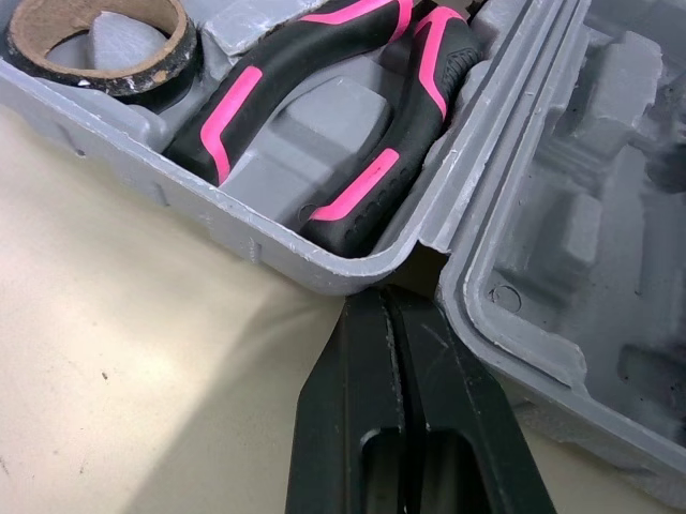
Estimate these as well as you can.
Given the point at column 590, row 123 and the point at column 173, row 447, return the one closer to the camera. Closer: the point at column 173, row 447
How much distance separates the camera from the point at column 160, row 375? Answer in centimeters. The point at column 160, row 375 sits about 8.4 cm away.
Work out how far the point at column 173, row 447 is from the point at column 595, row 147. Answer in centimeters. Best guess: 13.2 cm.
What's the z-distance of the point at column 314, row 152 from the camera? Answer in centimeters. Looks like 10.7 cm.
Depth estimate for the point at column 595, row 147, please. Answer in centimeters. 12.2 cm or so.
